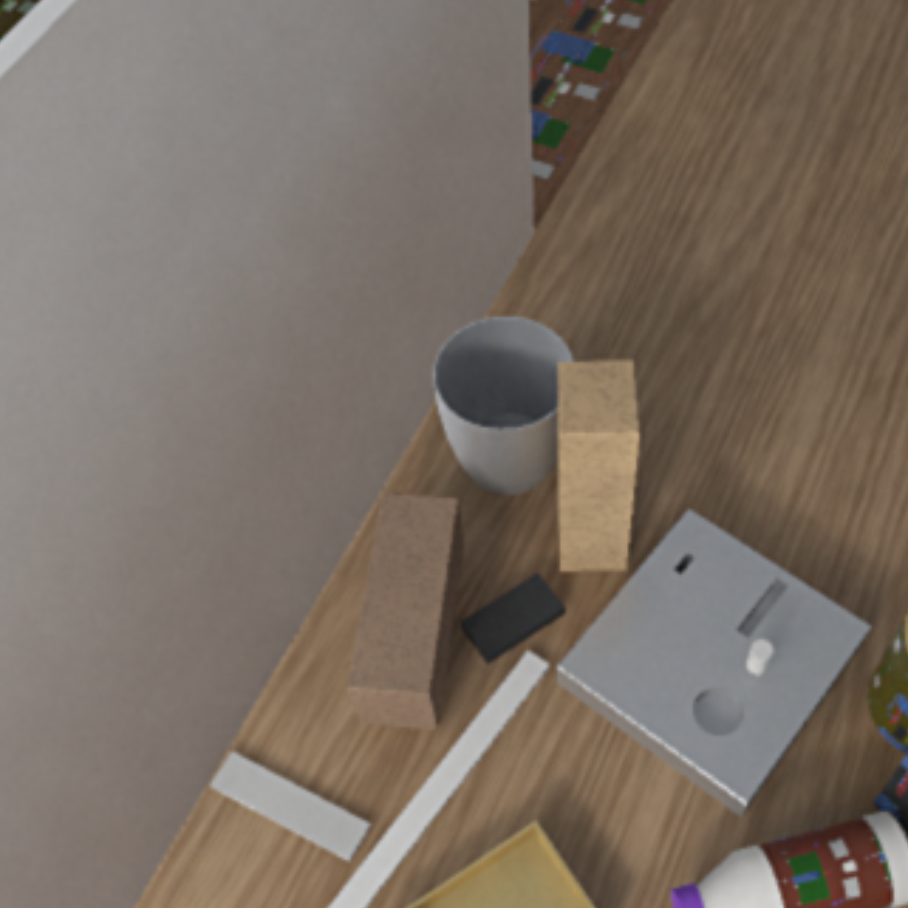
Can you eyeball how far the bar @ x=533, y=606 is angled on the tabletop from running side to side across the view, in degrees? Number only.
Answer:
33
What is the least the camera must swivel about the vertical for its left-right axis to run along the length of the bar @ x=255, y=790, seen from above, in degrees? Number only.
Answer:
29
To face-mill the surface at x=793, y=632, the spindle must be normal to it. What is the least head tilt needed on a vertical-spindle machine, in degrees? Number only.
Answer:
0
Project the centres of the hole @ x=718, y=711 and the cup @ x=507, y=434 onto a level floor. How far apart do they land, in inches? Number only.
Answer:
10
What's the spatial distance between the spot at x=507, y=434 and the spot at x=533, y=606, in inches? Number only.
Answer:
5
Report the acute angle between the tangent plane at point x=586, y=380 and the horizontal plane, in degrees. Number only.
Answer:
0
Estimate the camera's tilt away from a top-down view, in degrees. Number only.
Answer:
33
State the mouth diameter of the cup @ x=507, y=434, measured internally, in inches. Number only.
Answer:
4
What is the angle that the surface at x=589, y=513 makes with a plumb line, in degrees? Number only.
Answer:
0
